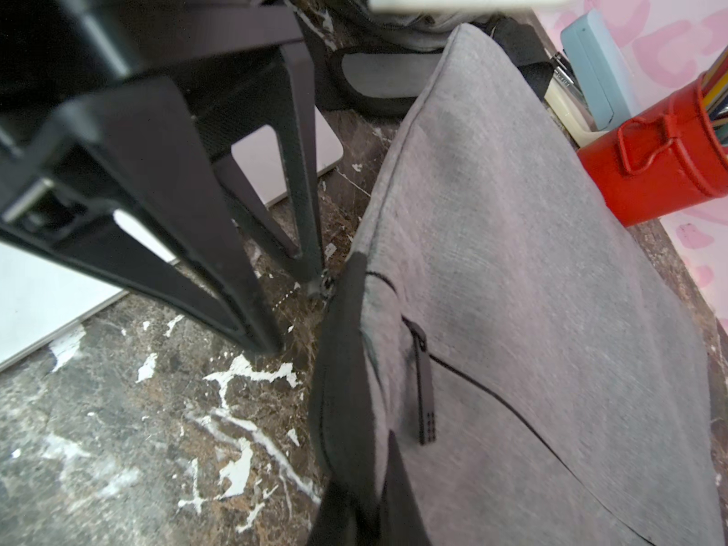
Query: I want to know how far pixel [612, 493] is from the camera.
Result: around 188 mm
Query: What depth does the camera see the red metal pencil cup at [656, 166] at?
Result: around 254 mm
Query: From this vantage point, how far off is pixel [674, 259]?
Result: around 399 mm
